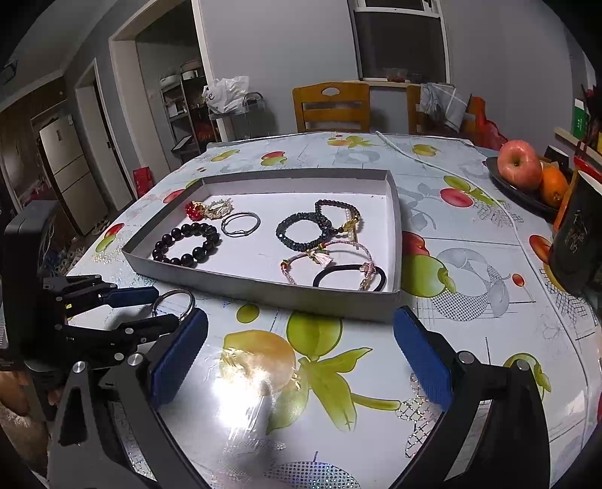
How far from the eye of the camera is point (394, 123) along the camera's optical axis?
3.532 feet

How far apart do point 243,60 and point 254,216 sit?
4.453 ft

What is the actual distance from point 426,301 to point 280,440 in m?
0.147

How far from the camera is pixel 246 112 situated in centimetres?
108.0

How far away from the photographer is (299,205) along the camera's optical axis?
0.965ft

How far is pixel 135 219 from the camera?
0.371m

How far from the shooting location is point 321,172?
29.4 cm

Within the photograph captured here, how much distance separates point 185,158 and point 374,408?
9.348 feet

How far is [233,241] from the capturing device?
0.256 meters

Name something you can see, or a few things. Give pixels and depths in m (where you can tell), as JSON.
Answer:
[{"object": "tray", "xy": [263, 288], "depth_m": 0.161}, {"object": "black mug", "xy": [576, 245]}, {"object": "apple", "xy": [519, 169]}]

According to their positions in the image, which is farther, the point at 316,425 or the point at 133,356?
the point at 316,425

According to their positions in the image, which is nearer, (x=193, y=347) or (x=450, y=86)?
(x=193, y=347)

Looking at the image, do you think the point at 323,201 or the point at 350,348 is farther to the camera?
the point at 323,201

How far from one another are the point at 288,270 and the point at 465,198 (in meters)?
0.271

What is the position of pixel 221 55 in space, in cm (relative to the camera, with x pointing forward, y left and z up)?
(103.5, 48.9, 121.8)

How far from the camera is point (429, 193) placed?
0.285 meters

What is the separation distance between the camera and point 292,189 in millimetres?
319

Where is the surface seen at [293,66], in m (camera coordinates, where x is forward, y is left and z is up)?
(1.014, 0.028, 1.020)
